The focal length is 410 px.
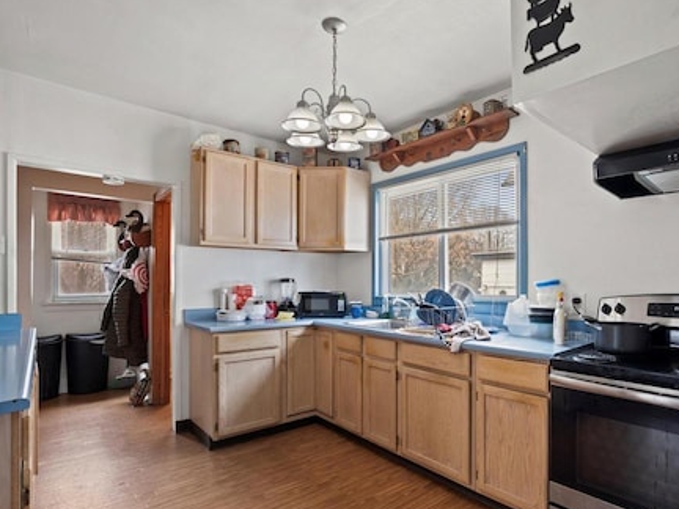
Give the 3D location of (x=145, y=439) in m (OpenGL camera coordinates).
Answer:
(-1.44, -1.42, -3.30)

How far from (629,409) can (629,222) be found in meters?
1.07

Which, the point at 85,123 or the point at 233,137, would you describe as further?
the point at 233,137

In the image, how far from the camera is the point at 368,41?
2.30m

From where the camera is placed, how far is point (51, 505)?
237 cm

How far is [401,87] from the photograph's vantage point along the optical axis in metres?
2.81

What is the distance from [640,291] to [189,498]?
8.84 ft

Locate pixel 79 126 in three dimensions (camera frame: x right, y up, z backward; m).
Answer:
(-1.77, 0.88, -3.23)

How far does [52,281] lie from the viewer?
5099 millimetres

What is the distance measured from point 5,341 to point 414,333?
2202mm

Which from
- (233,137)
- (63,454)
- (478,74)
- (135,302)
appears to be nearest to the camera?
(478,74)

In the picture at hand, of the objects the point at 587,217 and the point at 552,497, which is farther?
the point at 587,217

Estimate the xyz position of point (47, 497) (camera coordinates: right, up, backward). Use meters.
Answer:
(-1.58, -1.36, -2.47)

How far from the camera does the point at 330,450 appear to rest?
2860mm

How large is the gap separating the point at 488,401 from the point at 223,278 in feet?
8.25

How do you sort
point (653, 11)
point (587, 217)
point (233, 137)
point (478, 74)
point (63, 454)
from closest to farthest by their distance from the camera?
1. point (653, 11)
2. point (587, 217)
3. point (478, 74)
4. point (63, 454)
5. point (233, 137)

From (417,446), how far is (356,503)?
1.60ft

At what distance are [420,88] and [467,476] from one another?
247cm

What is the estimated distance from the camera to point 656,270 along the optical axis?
6.04 ft

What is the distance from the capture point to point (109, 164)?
3.32 meters

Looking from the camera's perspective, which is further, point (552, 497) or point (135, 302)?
point (135, 302)

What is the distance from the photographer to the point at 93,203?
519cm

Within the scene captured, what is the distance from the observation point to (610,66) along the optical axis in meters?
1.13
